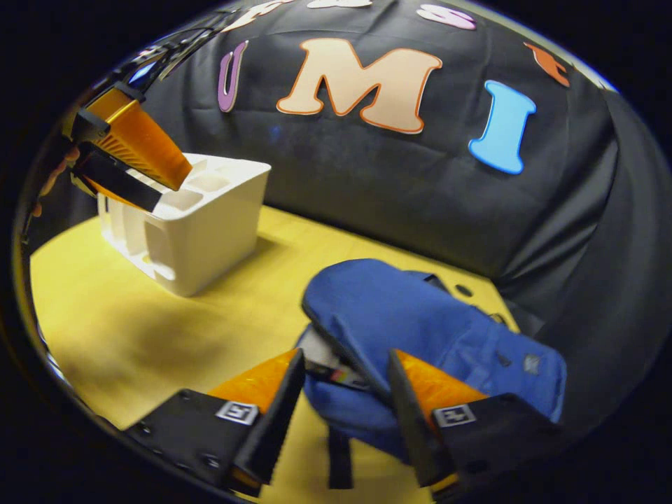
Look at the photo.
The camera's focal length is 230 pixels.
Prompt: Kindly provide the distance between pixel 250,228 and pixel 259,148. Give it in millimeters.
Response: Around 361 mm.

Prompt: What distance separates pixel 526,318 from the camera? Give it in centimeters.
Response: Around 57.7 cm.

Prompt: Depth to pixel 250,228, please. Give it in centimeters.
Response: Around 39.3 cm.

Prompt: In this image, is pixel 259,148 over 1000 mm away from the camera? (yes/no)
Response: No.

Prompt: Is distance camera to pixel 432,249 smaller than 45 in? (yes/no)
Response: Yes.

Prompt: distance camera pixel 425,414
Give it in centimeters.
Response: Around 6.1 cm.

